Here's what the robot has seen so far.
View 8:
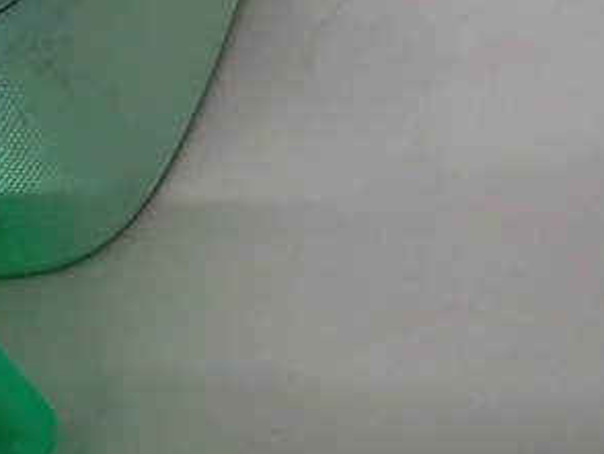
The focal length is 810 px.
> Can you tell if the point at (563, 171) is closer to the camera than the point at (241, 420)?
no
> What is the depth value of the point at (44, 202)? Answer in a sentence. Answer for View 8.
The range from the camera to the point at (44, 202) is 22.0 centimetres.
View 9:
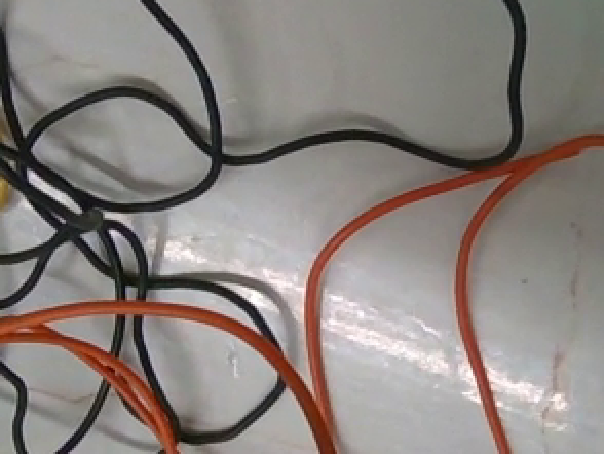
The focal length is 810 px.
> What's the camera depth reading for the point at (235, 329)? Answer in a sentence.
The z-distance from the camera to the point at (235, 329) is 14.6 centimetres.
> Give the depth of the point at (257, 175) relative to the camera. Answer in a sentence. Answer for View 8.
The distance between the lens and the point at (257, 175) is 24.6 centimetres.
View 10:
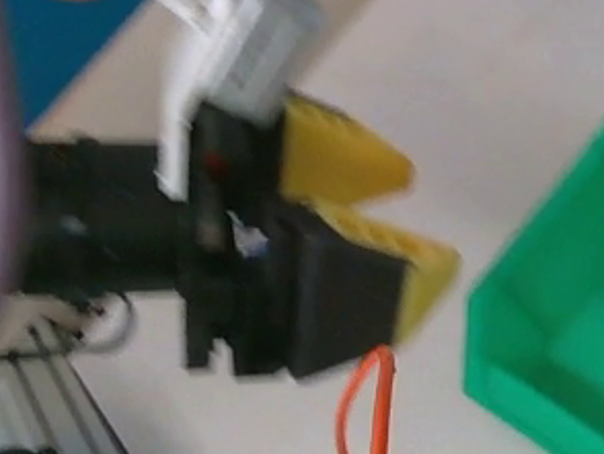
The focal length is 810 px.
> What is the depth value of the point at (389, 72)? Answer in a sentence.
The distance between the camera and the point at (389, 72) comes out to 68.1 centimetres.
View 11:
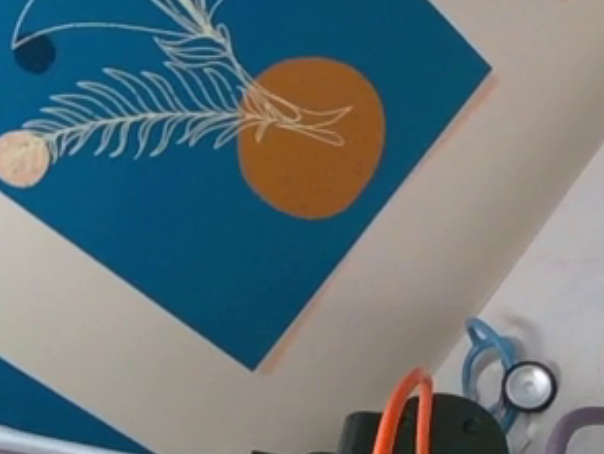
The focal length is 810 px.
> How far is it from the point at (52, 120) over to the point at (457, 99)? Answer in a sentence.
The distance of the point at (52, 120) from the point at (457, 99) is about 40.8 centimetres.
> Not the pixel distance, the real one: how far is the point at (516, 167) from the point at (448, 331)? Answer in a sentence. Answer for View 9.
The actual distance between the point at (516, 167) and the point at (448, 331) is close to 3.2 centimetres.
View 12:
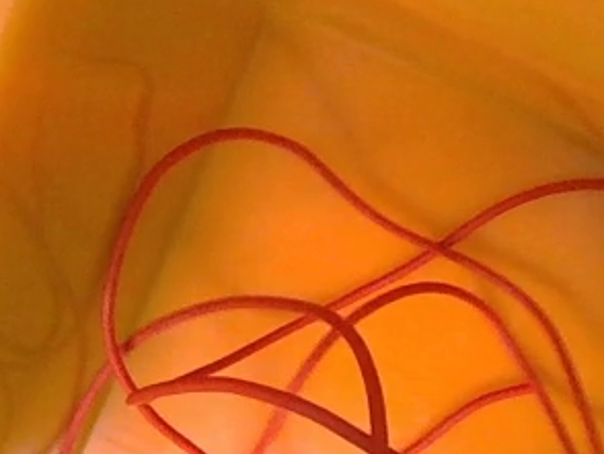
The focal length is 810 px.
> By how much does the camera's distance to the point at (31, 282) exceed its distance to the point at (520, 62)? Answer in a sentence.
The front-to-back separation from the point at (520, 62) back to the point at (31, 282) is 3.1 centimetres.
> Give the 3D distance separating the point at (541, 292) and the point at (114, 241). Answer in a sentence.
Taking depth into account, the point at (541, 292) and the point at (114, 241) are 7.3 centimetres apart.
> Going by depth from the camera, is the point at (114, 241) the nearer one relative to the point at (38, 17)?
no
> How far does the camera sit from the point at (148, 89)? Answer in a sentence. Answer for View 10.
The distance between the camera and the point at (148, 89) comes out to 75.4 centimetres.
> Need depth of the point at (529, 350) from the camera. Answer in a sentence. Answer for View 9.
The distance between the camera and the point at (529, 350) comes out to 13.9 centimetres.
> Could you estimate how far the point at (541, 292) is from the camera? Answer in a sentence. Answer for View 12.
Looking through the camera, the point at (541, 292) is about 14.0 centimetres away.
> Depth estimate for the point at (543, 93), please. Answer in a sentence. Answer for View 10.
From the lens, the point at (543, 93) is about 56.4 centimetres away.
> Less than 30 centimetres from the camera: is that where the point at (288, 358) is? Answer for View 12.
yes
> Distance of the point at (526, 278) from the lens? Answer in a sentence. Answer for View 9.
Measured from the camera, the point at (526, 278) is 13.5 centimetres away.
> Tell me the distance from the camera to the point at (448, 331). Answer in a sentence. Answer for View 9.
From where the picture was taken, the point at (448, 331) is about 14.1 centimetres away.
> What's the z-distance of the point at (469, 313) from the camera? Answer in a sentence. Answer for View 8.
Relative to the camera, the point at (469, 313) sits at a depth of 19.6 centimetres.
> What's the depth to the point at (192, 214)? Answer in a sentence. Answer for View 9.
The camera depth at the point at (192, 214) is 14.7 centimetres.
